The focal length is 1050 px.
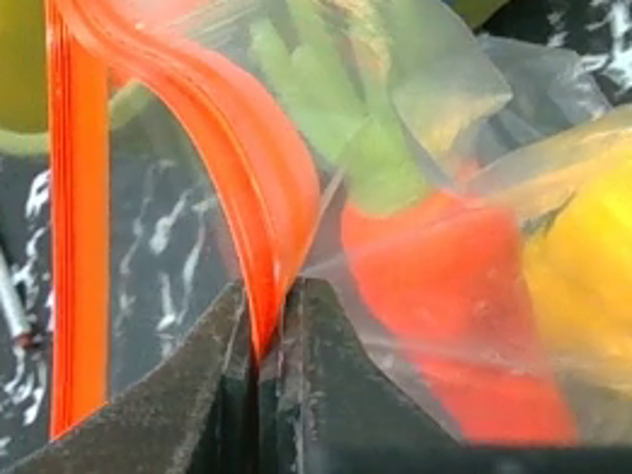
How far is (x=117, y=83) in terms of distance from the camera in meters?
0.188

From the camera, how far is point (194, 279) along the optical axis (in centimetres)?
55.8

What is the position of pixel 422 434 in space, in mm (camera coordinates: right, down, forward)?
(9, 17, 91)

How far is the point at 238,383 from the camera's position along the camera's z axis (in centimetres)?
11.6

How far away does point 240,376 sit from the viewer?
0.392 ft

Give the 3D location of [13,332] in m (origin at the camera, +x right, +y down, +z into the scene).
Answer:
(-0.179, 0.056, 0.628)

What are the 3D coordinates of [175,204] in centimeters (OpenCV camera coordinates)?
(-7.6, -1.8, 57.1)

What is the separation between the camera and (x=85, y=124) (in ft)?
0.633

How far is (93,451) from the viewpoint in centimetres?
8.6

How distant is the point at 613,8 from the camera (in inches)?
17.90

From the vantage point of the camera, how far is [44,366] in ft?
2.003

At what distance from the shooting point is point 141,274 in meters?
0.580

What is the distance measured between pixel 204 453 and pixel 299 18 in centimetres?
13.5
